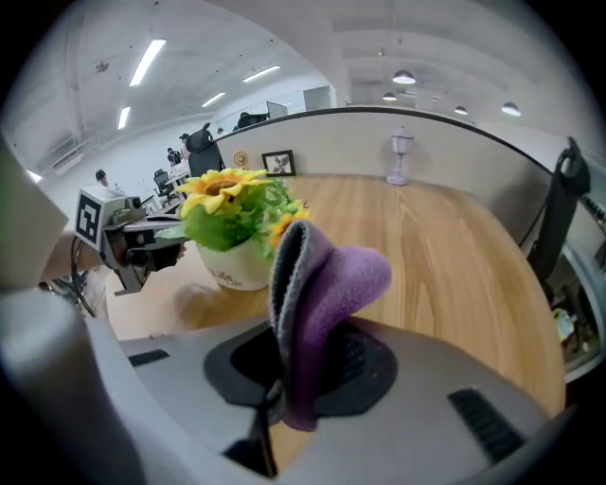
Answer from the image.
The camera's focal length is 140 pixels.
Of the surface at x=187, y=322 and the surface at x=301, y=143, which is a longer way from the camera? The surface at x=301, y=143.
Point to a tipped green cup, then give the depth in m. Not in view.
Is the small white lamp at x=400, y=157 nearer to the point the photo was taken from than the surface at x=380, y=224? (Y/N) N.
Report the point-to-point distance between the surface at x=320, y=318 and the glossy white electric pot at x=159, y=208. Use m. No glossy white electric pot in view.
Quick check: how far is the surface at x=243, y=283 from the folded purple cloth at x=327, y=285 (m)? ~0.152 m.
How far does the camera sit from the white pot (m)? ~0.162 m.
